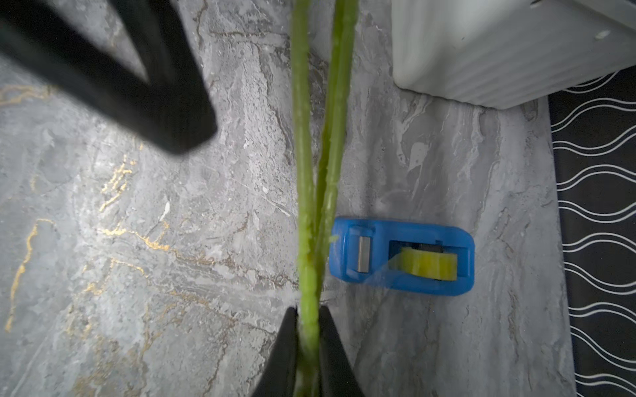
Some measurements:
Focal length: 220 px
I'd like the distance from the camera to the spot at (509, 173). 278 millimetres
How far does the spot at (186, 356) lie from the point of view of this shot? 169 millimetres
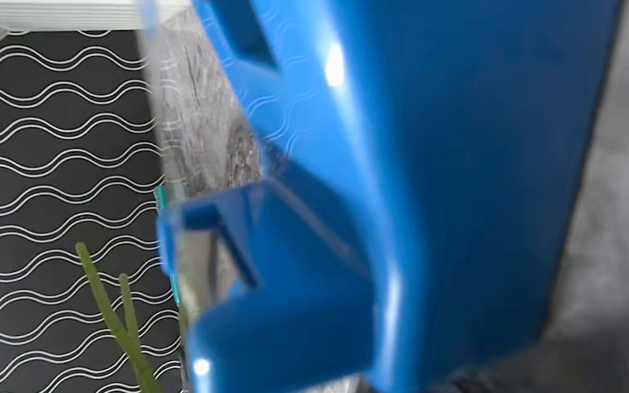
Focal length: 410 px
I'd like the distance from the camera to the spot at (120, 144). 641 millimetres
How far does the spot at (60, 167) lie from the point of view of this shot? 621 millimetres
